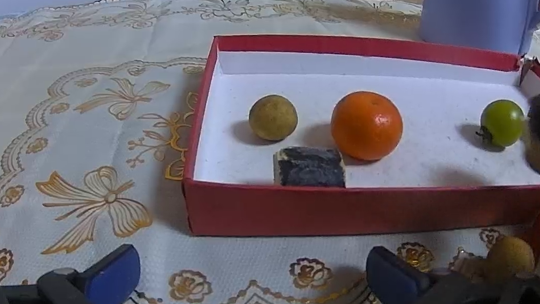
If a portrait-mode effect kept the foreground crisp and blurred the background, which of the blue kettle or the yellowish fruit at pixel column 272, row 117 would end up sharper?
the yellowish fruit
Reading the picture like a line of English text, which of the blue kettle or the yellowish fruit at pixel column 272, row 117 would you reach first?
the yellowish fruit
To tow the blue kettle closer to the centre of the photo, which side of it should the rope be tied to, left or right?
left
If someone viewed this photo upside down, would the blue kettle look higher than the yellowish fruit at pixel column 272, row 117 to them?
no
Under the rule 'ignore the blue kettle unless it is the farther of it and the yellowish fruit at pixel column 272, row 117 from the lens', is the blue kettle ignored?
no
